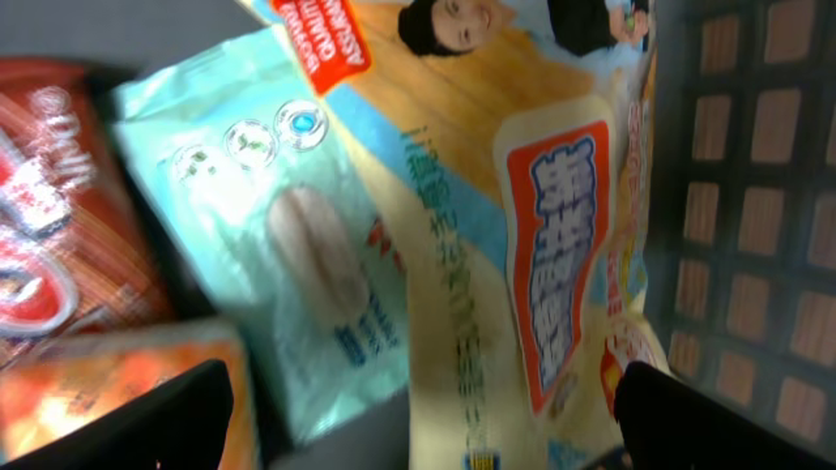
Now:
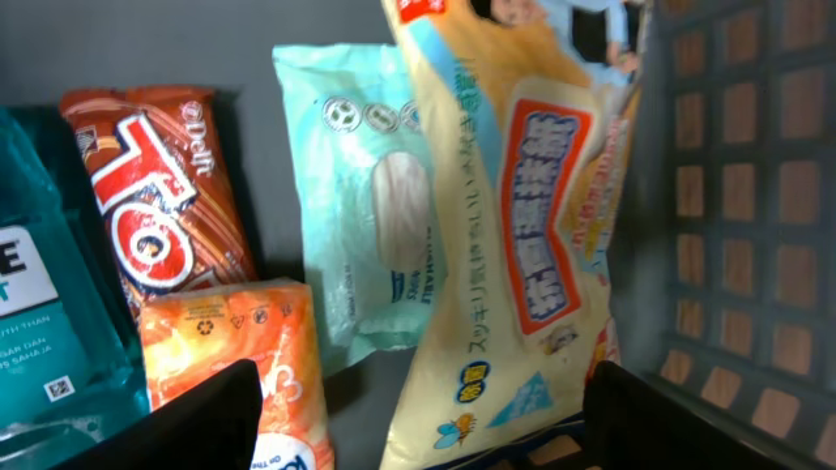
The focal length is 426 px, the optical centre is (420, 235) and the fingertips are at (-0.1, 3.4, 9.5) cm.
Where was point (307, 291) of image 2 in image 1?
[238, 349]
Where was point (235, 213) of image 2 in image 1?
[137, 231]
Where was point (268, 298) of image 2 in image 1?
[178, 359]
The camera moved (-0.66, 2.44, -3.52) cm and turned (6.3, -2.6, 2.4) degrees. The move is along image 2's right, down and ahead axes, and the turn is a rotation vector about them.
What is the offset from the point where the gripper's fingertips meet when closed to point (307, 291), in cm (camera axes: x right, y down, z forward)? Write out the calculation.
In image 1: (238, 349)
Lens distortion: small
Without the rotation = (238, 349) rotated by (-6.3, 2.6, -2.4) degrees = (260, 406)
Shift in y = 406 - 291 = 115 px
Pixels from centre = 406 - 235 = 171 px
Depth = (focal length * move down - pixels from centre * move ahead) / shift = (426 * 2.44 - 171 * (-3.52)) / 115 = (1039.44 - (-601.92)) / 115 = 1641.36 / 115 = 14.3 cm
Right of the camera = (x - centre x) * depth / focal length = (307 - 420) * 14.3 / 426 = -3.8 cm
Down from the camera = (y - centre y) * depth / focal length = (291 - 235) * 14.3 / 426 = 1.9 cm
Offset = (right, down, depth) - fingertips = (-3.8, 1.9, 14.3) - (-0.1, 3.4, 9.5) = (-3.7, -1.5, 4.8) cm
Is that point where the fingertips would close? no
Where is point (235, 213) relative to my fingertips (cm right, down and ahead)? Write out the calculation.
In image 1: (137, 231)
Lens distortion: small
Without the rotation = (137, 231) rotated by (-6.3, 2.6, -2.4) degrees = (163, 289)
Shift in y = 289 - 213 = 76 px
Pixels from centre = 289 - 235 = 54 px
Depth = (focal length * move down - pixels from centre * move ahead) / shift = (426 * 2.44 - 54 * (-3.52)) / 76 = (1039.44 - (-190.08)) / 76 = 1229.52 / 76 = 16.2 cm
Right of the camera = (x - centre x) * depth / focal length = (235 - 420) * 16.2 / 426 = -7.0 cm
Down from the camera = (y - centre y) * depth / focal length = (213 - 235) * 16.2 / 426 = -0.8 cm
Offset = (right, down, depth) - fingertips = (-7.0, -0.8, 16.2) - (-0.1, 3.4, 9.5) = (-6.9, -4.2, 6.7) cm
Is that point where the fingertips would close? no
